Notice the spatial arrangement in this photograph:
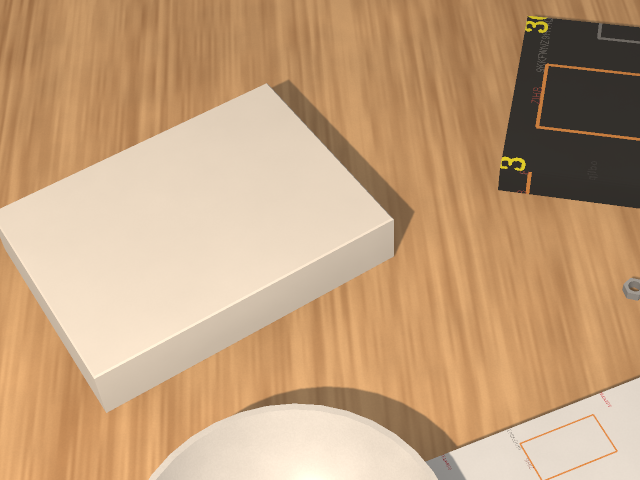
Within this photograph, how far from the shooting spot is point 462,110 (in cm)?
68.3

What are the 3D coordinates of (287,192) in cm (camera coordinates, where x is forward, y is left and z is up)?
(60.8, 1.7, 2.4)

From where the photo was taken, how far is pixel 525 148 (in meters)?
0.64

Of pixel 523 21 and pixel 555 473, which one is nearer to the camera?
pixel 555 473

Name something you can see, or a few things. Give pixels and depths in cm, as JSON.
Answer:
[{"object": "box", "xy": [192, 242], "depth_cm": 59.0}]

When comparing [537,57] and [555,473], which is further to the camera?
[537,57]

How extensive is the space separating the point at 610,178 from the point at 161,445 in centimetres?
26.8

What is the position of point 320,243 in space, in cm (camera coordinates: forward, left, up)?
(58.5, 0.0, -0.2)

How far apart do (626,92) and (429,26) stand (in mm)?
134

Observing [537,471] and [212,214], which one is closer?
[537,471]

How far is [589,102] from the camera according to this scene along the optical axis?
0.66 meters

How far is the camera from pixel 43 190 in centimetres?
61.8

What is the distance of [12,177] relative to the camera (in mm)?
668

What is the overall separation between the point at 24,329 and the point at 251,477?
153 millimetres

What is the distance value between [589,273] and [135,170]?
24.0 cm

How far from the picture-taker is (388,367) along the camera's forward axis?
573 millimetres

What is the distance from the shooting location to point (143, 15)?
2.472 feet

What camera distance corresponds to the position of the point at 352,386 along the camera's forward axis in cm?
56.7
